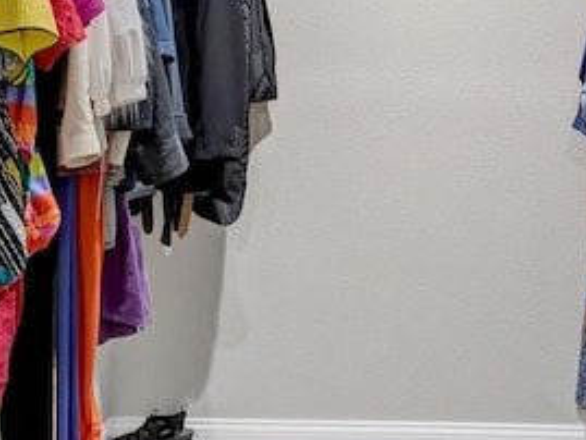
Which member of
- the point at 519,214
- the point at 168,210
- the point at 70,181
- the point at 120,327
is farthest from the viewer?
the point at 519,214

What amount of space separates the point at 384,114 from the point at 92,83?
1.13 metres

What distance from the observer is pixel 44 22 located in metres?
0.83

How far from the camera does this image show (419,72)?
2.01 metres

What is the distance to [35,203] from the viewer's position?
980 millimetres

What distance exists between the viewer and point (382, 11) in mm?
2002

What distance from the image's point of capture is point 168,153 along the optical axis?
1263 mm

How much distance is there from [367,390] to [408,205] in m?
0.53

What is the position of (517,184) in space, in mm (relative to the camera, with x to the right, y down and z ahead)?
(632, -100, 2012)

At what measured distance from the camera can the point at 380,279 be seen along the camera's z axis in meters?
2.11

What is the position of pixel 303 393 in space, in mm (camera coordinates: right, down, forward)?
(42, 480, 2170)

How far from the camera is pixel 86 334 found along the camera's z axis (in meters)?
1.27

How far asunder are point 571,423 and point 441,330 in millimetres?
442

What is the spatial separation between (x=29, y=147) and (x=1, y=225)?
133 mm

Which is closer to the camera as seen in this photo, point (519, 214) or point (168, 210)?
point (168, 210)

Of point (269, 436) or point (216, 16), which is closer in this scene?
point (216, 16)

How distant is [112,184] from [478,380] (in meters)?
1.27

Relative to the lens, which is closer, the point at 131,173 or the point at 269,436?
the point at 131,173

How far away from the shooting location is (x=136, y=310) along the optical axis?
140cm

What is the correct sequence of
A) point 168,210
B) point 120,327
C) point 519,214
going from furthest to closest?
point 519,214, point 168,210, point 120,327

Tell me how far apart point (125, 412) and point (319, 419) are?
1.80 feet

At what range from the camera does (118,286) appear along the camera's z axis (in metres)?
1.40

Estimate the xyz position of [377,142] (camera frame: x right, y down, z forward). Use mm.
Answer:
(242, -219, 2058)
